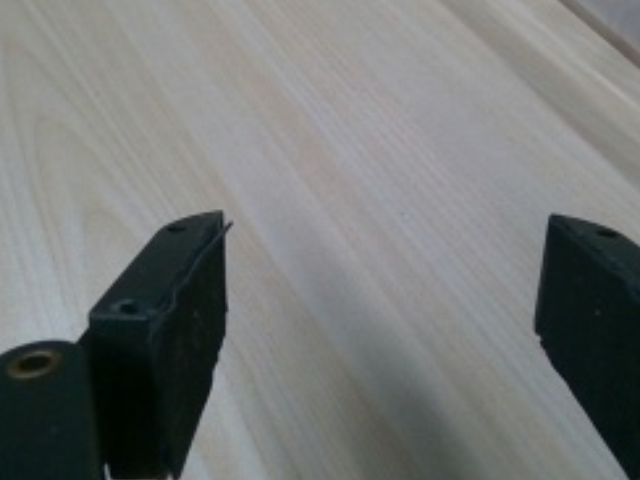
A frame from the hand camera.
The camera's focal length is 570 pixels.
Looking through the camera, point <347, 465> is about 0.132 meters away.
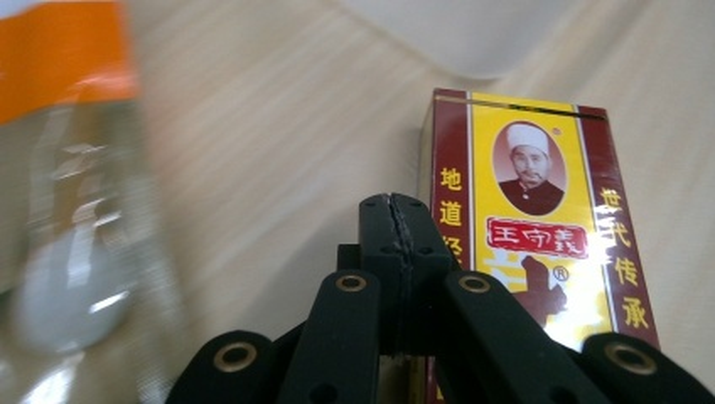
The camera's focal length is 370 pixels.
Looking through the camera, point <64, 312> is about 0.085 meters away.
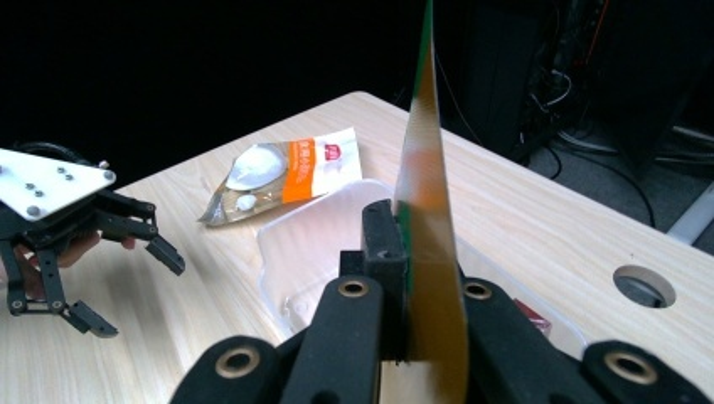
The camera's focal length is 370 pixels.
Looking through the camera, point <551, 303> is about 0.338 meters away.
